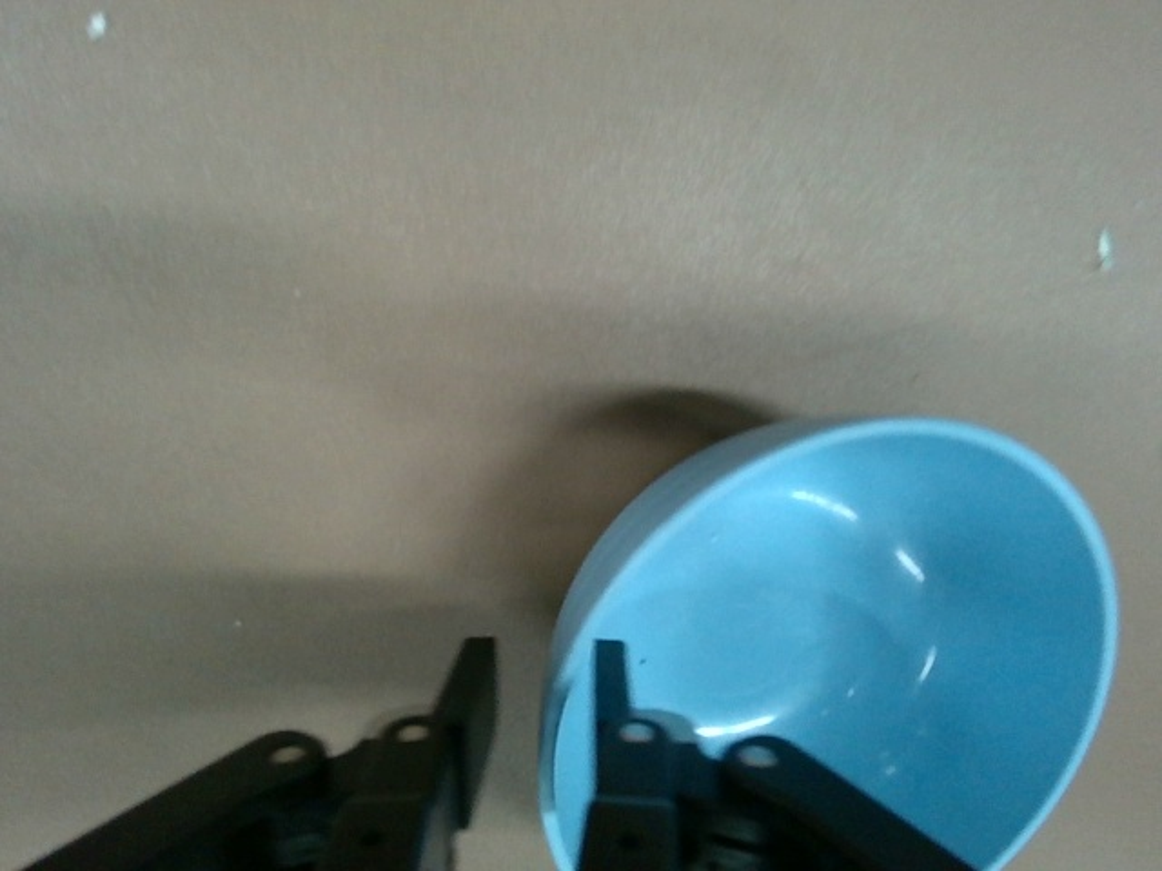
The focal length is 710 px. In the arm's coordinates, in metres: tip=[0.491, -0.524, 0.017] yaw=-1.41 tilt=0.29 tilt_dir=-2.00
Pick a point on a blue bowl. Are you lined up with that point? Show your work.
Blue bowl: pixel (881, 594)
Where the gripper would land: (542, 709)
Offset right in the picture ≈ 0.092 m
Offset up in the picture ≈ 0.014 m
Picture right, in the arm's axes = (cos(yaw), sin(yaw)) = (cos(-1.41), sin(-1.41)) = (0.160, -0.987)
Picture up, in the arm's axes = (-sin(yaw), cos(yaw)) = (0.987, 0.160)
Move = offset right × picture right + offset up × picture up = 0.092 × (0.160, -0.987) + 0.014 × (0.987, 0.160) = (0.029, -0.089) m
Goal = tip + move = (0.491, -0.524) + (0.029, -0.089) = (0.520, -0.613) m
Length of the move = √(0.029² + (-0.089)²) = 0.094 m
Lined up (within 0.02 m)? 0.094 ≥ 0.02, so no
